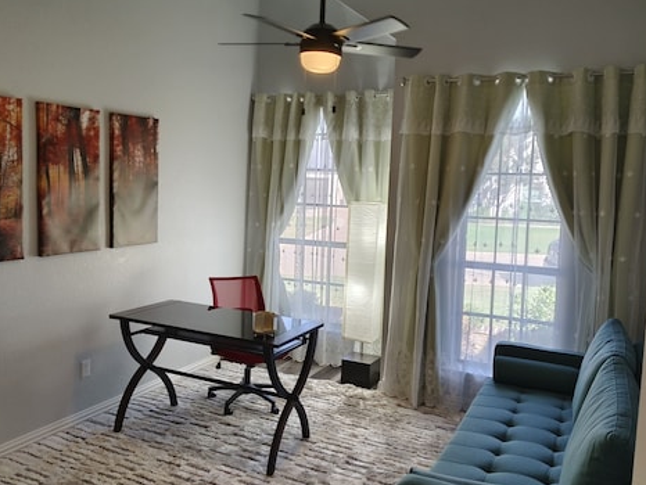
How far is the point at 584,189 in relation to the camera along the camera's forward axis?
395 cm

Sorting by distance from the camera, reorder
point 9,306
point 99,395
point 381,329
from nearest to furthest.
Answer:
point 9,306 → point 99,395 → point 381,329

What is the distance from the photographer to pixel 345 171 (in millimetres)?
5132

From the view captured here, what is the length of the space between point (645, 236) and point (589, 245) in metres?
0.34

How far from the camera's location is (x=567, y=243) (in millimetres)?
4105

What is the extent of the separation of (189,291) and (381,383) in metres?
1.75

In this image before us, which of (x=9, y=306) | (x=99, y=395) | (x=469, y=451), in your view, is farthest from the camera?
(x=99, y=395)

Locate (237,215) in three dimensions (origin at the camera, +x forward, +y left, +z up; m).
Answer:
(5.49, 0.79, 0.25)

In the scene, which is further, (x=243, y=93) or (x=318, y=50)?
(x=243, y=93)

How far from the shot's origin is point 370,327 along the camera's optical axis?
16.2 feet

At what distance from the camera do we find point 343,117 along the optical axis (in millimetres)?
5106

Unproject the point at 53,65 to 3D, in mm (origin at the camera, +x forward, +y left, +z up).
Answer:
(3542, 1641, 1075)

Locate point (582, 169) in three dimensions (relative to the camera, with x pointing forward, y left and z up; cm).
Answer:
(394, -171, 48)

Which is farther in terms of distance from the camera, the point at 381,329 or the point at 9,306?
the point at 381,329

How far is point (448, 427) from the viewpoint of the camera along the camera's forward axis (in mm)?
4156

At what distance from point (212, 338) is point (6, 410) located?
4.16 feet

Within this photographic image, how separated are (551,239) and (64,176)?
129 inches

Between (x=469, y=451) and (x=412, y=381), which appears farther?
(x=412, y=381)

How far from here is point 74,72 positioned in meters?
3.69

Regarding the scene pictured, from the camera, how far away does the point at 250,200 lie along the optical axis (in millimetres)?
5565

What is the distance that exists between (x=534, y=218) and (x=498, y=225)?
0.81 ft

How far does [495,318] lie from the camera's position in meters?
4.39

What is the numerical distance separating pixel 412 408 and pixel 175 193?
2.47 meters
